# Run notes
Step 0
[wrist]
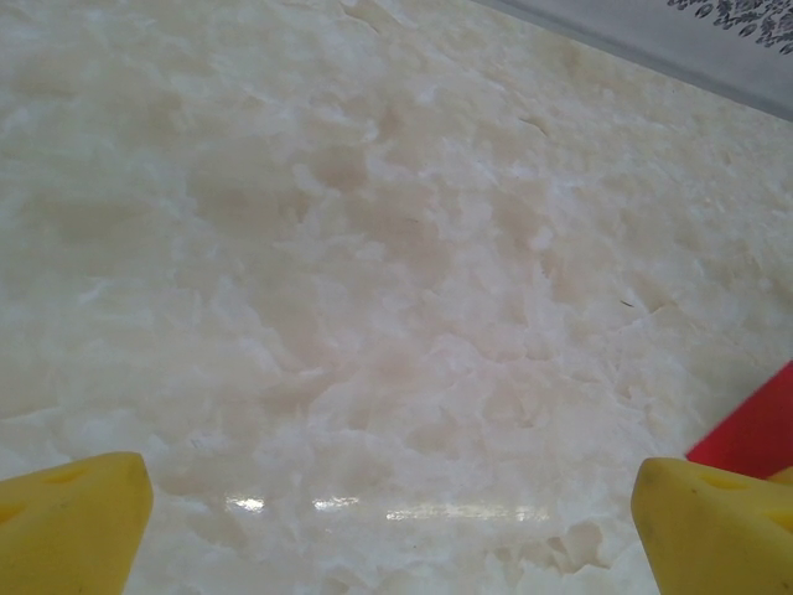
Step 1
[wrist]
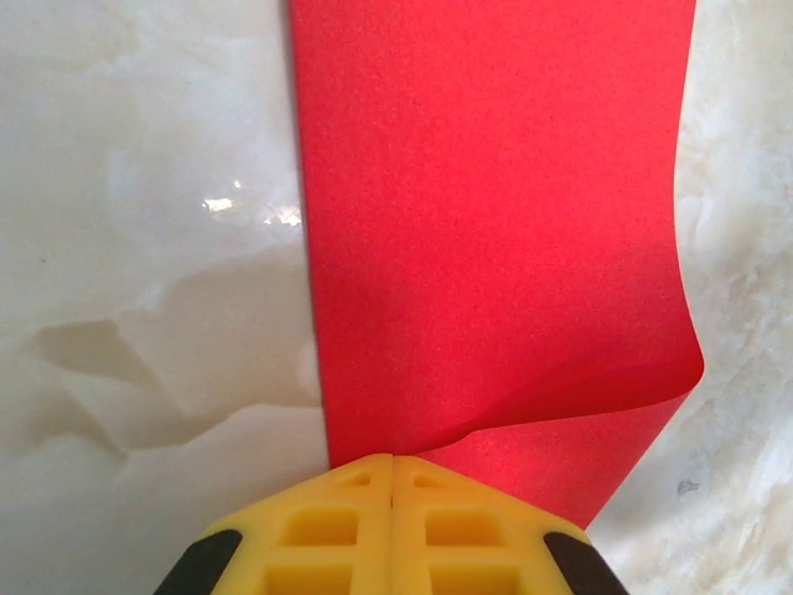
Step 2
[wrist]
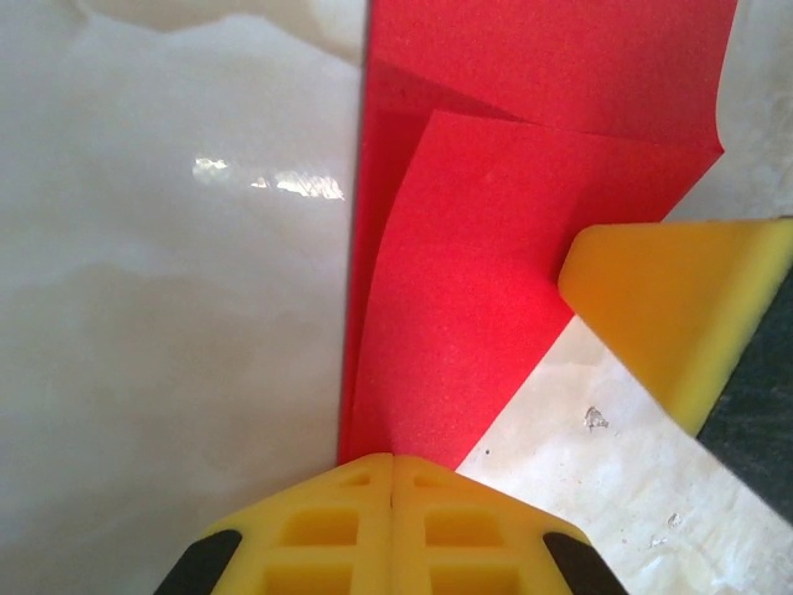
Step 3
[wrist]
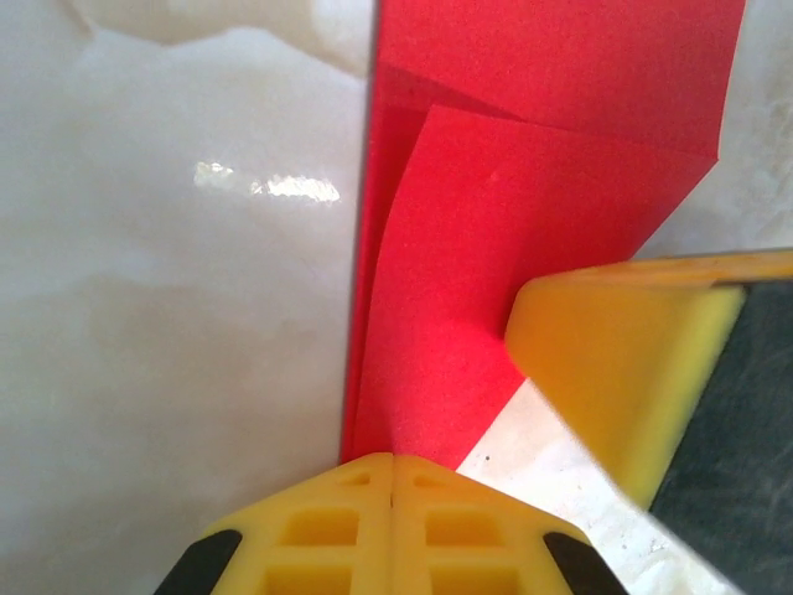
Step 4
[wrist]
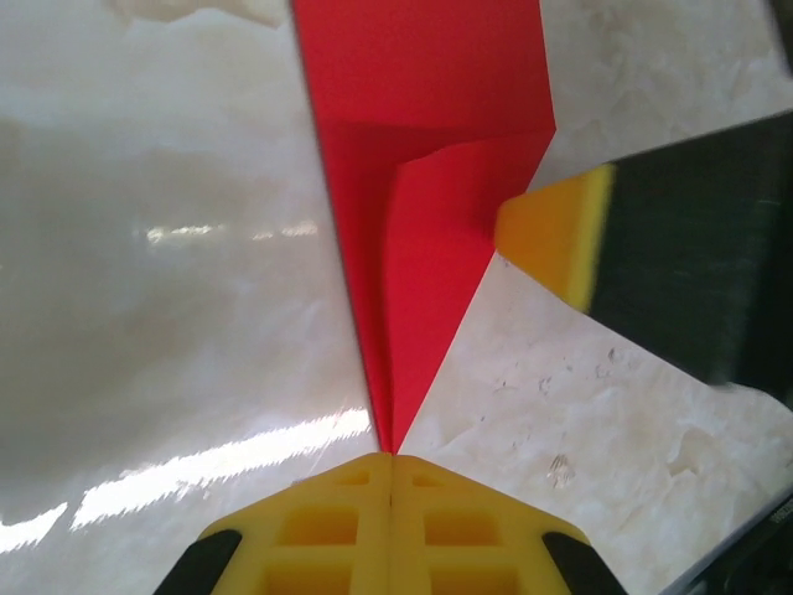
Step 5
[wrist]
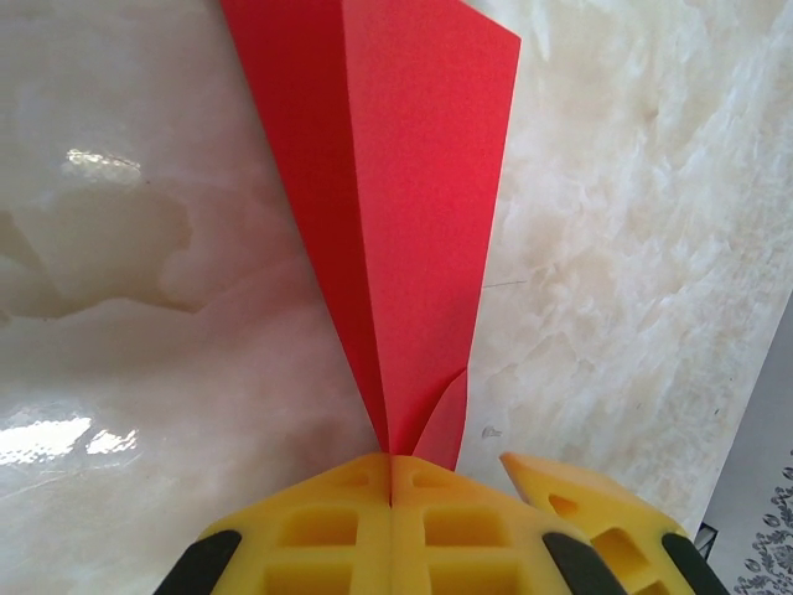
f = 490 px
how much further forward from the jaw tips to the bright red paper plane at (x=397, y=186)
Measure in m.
0.053 m
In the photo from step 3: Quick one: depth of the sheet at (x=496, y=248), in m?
0.093 m
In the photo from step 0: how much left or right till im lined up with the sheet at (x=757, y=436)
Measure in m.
right 0.233 m
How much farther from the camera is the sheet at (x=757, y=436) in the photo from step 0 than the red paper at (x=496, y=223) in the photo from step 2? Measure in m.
0.216 m
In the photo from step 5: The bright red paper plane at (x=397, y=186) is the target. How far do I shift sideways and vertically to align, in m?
right 0.001 m, up 0.044 m
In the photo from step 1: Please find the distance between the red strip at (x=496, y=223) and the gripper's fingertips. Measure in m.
0.053 m
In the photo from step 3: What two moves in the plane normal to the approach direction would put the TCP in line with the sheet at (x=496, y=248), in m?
right 0.020 m, up 0.040 m
